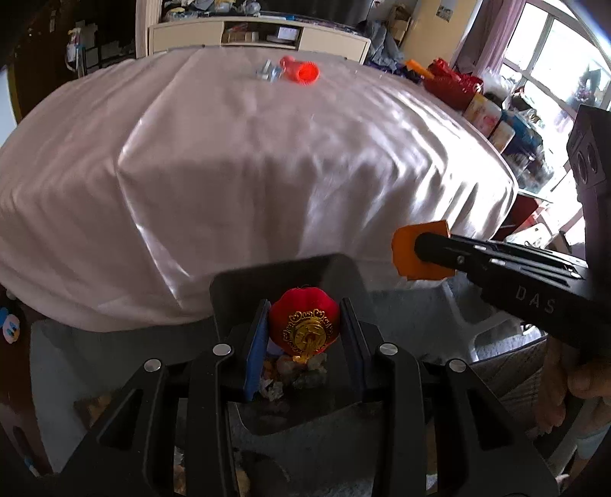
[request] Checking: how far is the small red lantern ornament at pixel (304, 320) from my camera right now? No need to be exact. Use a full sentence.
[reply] Along the camera's viewing axis, the small red lantern ornament at pixel (304, 320) is 10 centimetres out.
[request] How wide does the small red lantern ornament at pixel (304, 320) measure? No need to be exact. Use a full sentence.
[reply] The span of the small red lantern ornament at pixel (304, 320) from edge to edge is 3 centimetres.
